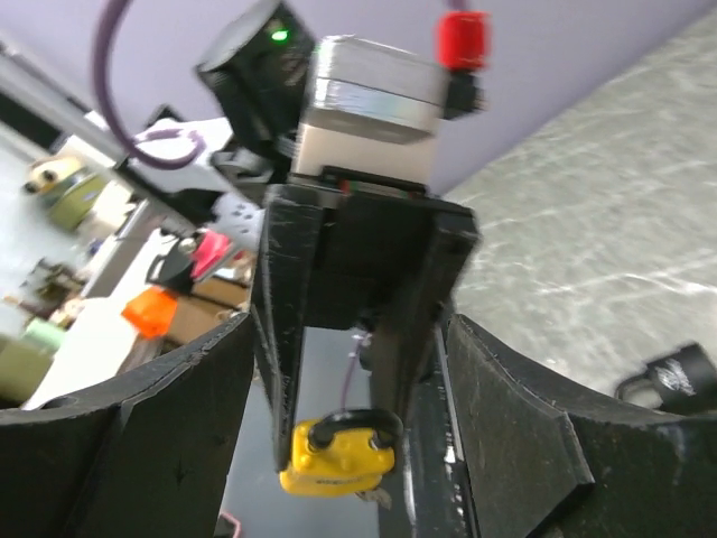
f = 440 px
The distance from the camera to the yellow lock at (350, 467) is 186 mm.
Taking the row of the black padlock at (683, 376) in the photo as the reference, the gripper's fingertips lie above it.
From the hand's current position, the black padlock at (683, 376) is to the right.
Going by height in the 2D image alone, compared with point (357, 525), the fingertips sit higher.
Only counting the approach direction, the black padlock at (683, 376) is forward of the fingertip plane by 90 mm.
